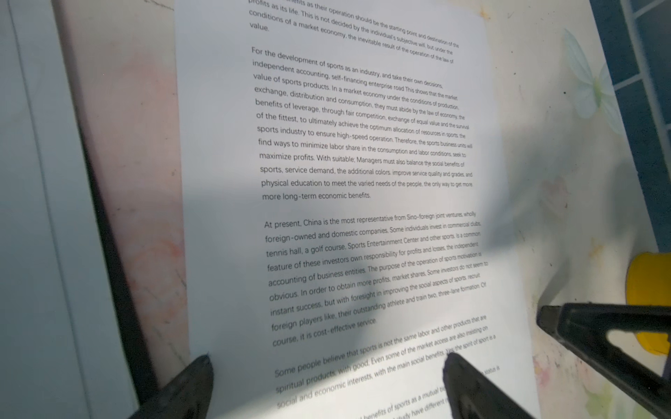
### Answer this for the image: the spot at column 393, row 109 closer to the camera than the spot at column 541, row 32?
Yes

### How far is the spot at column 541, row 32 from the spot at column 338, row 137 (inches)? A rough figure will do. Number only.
9

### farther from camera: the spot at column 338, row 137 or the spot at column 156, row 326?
spot at column 338, row 137

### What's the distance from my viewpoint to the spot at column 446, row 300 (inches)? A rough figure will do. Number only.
6

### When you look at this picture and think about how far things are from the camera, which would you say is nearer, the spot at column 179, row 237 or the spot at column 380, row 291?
spot at column 179, row 237

